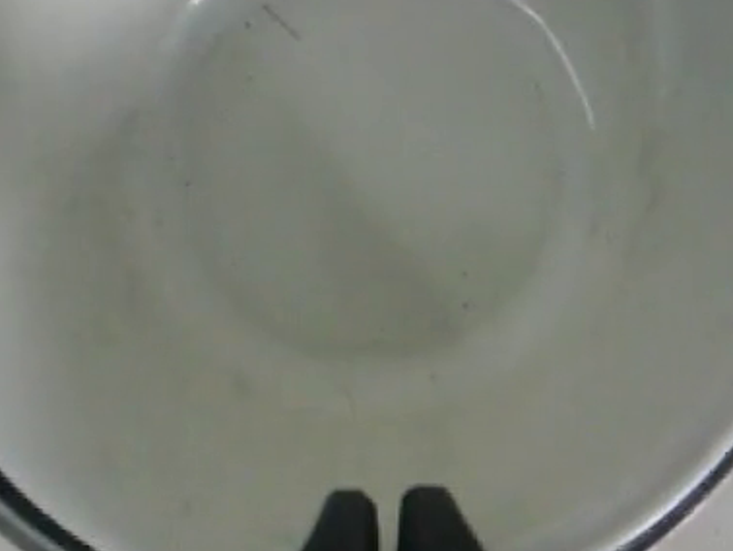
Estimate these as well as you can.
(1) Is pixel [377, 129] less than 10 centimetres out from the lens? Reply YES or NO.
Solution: NO.
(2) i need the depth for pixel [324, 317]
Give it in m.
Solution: 0.207 metres.
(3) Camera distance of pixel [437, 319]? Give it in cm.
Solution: 20.6 centimetres.
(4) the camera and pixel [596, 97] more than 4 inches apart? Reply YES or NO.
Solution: YES.
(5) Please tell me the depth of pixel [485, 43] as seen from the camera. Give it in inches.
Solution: 8.1 inches.
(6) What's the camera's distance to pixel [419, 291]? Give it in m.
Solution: 0.206 metres.
